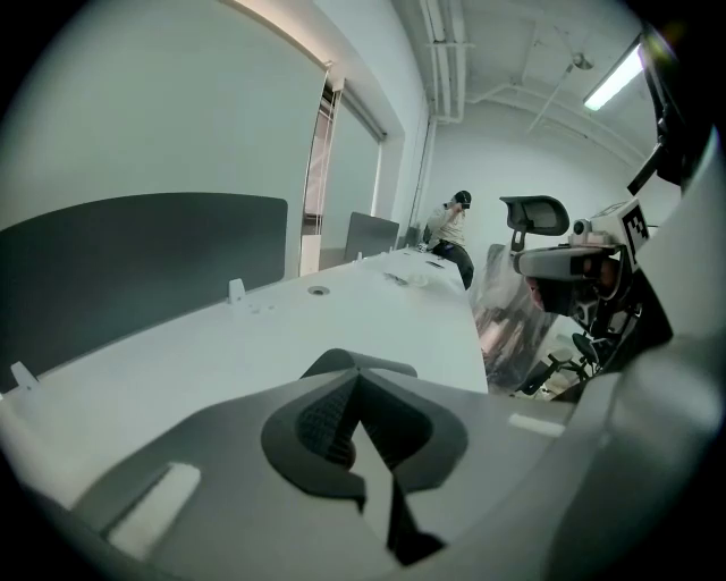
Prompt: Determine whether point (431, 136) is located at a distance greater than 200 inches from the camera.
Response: No

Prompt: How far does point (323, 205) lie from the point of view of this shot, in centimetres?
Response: Maybe 83.7 centimetres.

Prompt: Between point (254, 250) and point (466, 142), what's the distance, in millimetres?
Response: About 3166 millimetres.

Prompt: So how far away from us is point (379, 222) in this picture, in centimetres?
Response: Estimated at 98.3 centimetres.

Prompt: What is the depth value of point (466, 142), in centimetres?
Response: 185.5 centimetres or so.

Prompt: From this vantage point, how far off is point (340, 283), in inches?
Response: 23.7 inches, roughly.

